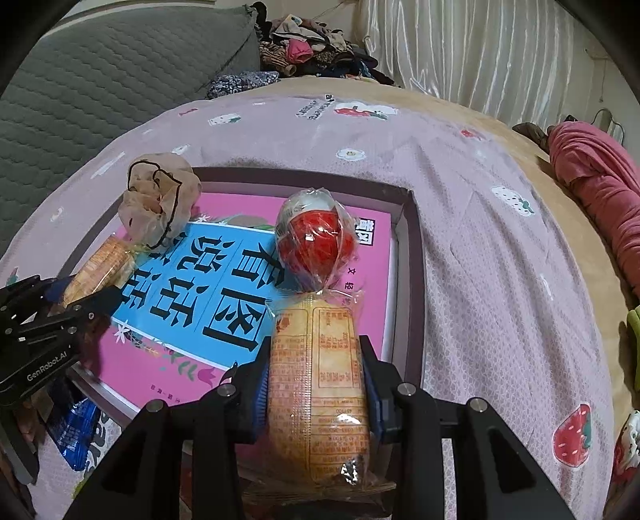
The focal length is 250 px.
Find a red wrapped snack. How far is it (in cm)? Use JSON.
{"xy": [314, 244], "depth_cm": 13.1}
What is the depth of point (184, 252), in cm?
18.3
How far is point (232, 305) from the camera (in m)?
0.15
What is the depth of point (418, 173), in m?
0.25
